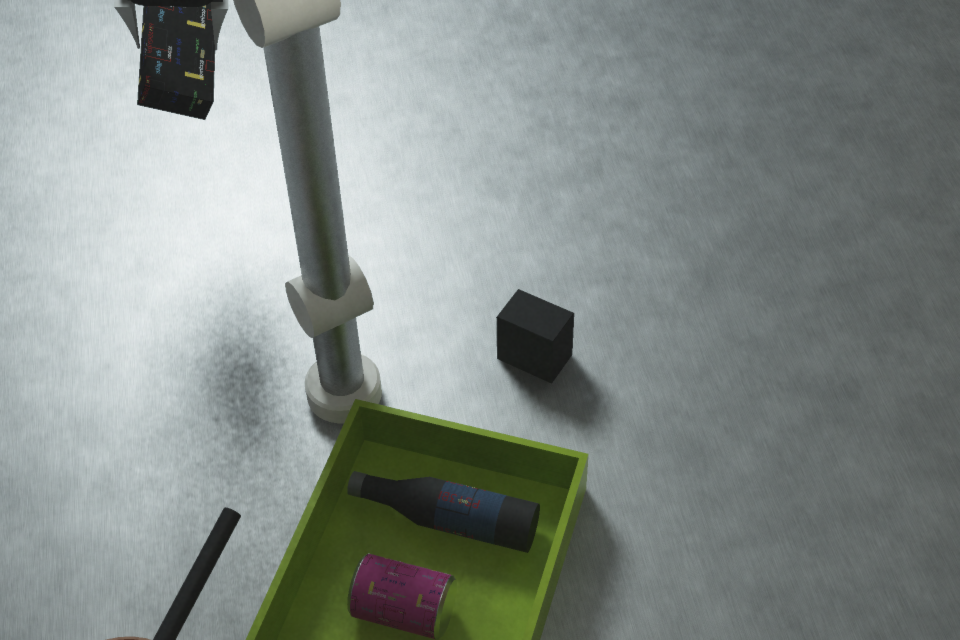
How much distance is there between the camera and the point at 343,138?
2.160 meters

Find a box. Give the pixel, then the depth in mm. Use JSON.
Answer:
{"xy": [535, 335], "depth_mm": 1780}

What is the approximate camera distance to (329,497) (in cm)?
168.1

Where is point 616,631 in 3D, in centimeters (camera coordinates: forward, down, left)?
(159.8, 35.9, -15.7)

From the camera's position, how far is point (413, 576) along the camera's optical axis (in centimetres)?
156.4

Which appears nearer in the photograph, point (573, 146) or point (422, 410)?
point (422, 410)

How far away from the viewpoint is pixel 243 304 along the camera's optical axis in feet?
6.360

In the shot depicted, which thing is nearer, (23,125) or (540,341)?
(540,341)

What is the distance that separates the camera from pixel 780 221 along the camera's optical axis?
2023 mm

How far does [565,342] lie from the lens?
1.817 meters

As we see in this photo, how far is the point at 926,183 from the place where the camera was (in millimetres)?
2068

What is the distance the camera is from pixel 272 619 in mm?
1565

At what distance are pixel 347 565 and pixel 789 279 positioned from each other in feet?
2.454

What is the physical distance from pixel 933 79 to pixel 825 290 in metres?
0.513

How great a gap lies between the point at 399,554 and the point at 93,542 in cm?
37.6

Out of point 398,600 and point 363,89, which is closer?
point 398,600

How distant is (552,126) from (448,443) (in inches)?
25.71

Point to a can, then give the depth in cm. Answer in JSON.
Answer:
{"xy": [402, 596], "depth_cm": 155.1}

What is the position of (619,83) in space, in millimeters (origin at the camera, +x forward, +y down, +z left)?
(2232, -381, -225)
